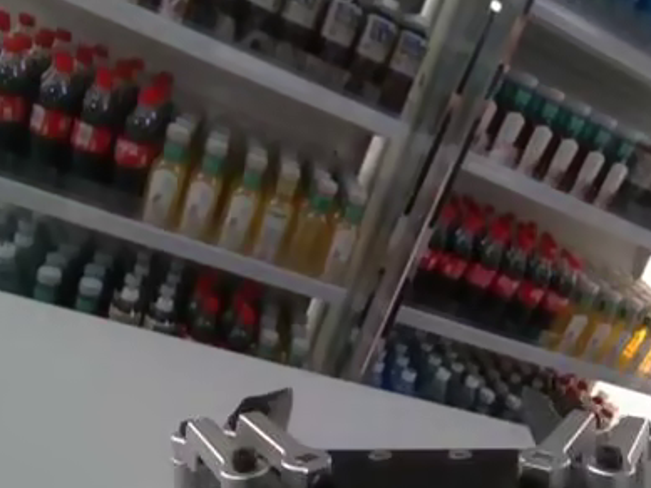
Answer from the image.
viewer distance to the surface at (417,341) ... 140.4 cm
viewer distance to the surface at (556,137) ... 119.3 cm
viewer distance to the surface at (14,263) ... 106.6 cm
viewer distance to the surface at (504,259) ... 122.2 cm
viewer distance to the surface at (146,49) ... 127.7 cm
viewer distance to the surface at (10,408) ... 42.0 cm
